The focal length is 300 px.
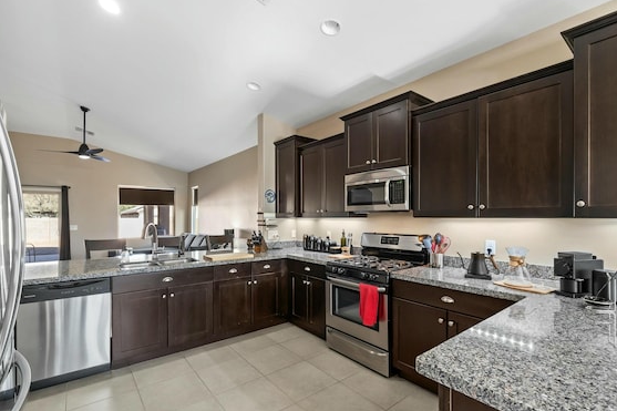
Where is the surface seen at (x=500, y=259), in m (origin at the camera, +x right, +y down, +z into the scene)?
(1.62, 0.46, 2.57)

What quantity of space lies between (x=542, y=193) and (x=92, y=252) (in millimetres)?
5161

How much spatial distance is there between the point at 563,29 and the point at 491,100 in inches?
27.3

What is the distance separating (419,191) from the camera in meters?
2.83

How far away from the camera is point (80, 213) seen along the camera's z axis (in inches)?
296

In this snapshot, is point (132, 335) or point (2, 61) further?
point (2, 61)

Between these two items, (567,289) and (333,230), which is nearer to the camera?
(567,289)

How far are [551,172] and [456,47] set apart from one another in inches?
53.8

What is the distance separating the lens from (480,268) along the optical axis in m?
2.36

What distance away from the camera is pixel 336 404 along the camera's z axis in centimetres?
222

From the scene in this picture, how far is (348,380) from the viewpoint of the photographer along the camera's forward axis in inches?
100

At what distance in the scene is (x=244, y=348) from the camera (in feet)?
10.2

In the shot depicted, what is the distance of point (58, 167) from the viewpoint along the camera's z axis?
23.8ft

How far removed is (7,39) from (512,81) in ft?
16.7

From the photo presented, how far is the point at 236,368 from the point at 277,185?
258 cm

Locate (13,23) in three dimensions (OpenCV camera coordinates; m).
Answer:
(-3.03, -1.87, 2.96)

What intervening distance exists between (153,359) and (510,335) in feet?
9.86

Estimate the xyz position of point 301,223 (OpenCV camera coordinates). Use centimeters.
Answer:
(-11, 28, 463)

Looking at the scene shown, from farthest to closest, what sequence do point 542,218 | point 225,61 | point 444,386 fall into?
point 225,61 > point 542,218 > point 444,386

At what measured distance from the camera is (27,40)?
10.6ft

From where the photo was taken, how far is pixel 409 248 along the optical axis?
10.1ft

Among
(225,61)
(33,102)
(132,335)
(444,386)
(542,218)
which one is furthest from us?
(33,102)

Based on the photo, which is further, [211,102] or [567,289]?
[211,102]
